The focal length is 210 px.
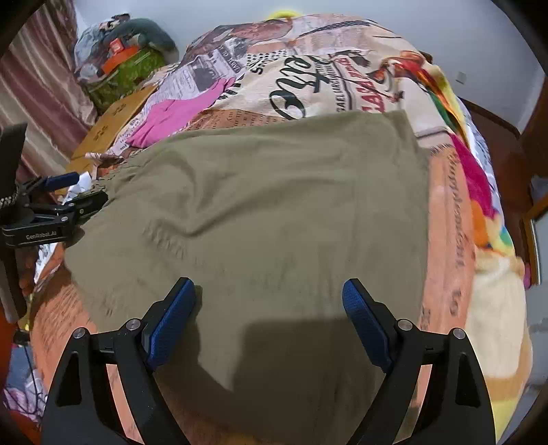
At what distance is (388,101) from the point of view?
242 mm

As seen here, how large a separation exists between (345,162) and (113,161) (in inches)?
17.58

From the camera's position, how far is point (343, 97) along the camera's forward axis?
24.4 cm

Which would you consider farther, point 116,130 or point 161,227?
point 116,130

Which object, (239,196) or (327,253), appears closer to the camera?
(327,253)

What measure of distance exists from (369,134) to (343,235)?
14.7 cm

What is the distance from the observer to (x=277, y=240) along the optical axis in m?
0.142

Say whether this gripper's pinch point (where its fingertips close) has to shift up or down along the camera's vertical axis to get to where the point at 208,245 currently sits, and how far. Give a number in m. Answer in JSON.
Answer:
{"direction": "up", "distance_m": 0.024}

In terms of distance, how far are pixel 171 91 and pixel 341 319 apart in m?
0.644

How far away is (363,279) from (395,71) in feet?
1.140

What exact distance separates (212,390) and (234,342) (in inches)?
1.16

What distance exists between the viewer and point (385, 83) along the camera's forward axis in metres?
0.265

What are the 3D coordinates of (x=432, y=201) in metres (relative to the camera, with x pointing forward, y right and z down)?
(0.178, 0.180, -0.029)

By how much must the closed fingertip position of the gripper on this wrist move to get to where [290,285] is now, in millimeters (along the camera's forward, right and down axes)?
(-4, 13, -1)

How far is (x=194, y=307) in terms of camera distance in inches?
4.04

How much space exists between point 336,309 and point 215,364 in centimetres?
7.0

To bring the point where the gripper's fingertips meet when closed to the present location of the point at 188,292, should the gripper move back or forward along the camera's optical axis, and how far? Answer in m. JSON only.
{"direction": "back", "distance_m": 0.030}

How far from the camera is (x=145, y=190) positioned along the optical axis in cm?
16.1

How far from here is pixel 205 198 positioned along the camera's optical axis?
0.157 metres

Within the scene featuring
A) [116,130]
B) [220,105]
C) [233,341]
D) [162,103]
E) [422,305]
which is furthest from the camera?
[116,130]

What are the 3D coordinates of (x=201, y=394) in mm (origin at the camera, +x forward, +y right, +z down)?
(78, -33, 85)

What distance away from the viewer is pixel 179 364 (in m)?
0.085

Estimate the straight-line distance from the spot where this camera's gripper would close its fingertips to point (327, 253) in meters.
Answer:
0.045

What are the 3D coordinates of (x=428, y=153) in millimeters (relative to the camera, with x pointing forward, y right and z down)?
(197, 201, -93)

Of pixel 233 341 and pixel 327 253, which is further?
pixel 327 253

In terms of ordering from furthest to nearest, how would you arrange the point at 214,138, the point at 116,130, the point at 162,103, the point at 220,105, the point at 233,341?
the point at 116,130, the point at 162,103, the point at 220,105, the point at 214,138, the point at 233,341

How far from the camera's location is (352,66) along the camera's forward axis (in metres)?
0.323
